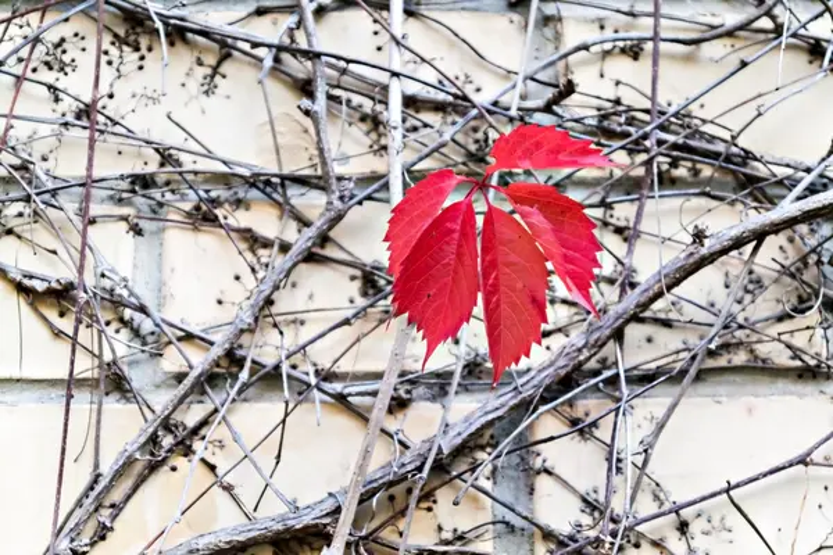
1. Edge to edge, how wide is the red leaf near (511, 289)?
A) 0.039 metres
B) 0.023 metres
B
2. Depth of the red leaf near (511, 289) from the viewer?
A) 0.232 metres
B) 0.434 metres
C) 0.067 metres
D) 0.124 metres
B
